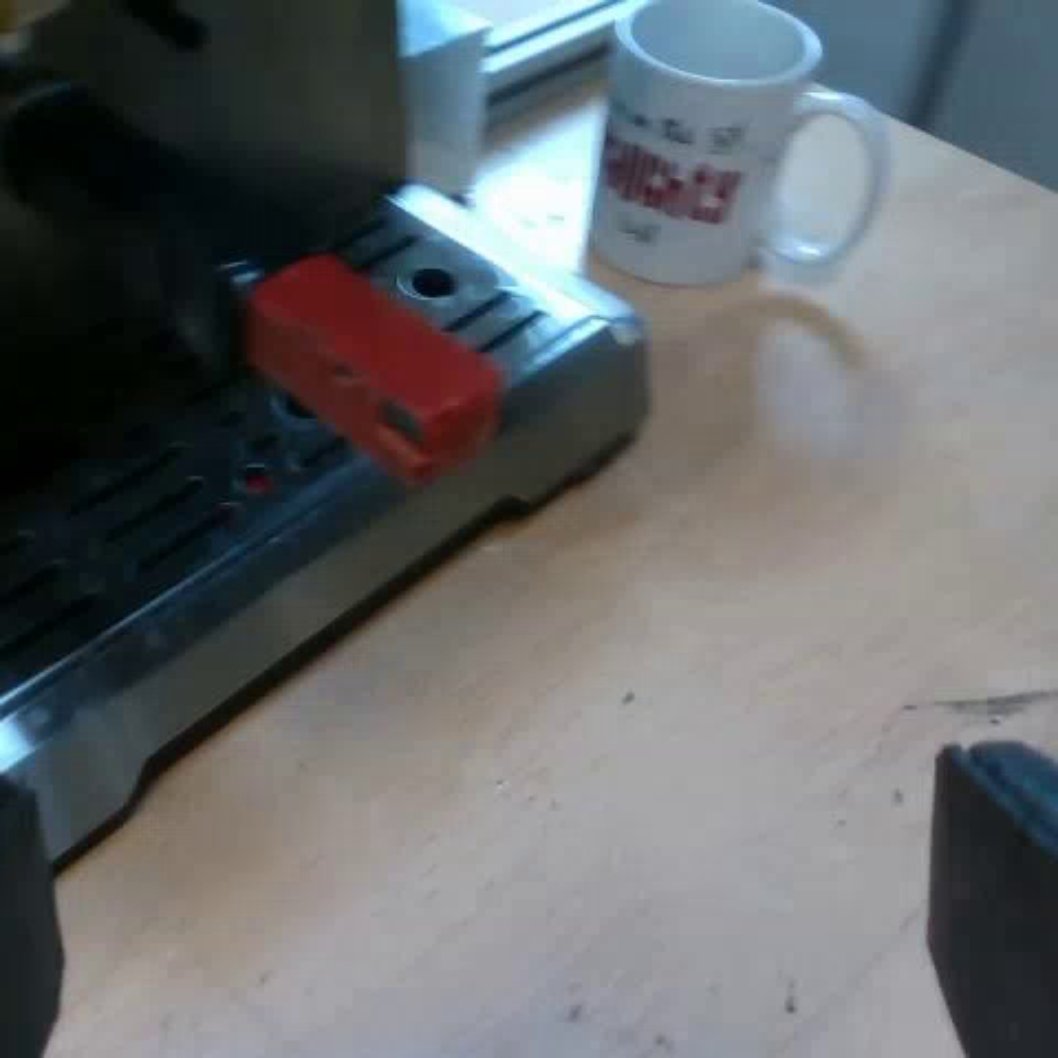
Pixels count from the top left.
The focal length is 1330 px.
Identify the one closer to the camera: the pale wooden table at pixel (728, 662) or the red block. the red block
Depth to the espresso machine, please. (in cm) 40.3 centimeters
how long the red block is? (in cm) 4.8 centimeters
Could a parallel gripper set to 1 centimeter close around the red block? no
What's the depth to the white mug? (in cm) 53.0 centimeters
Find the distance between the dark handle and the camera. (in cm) 25.4 centimeters
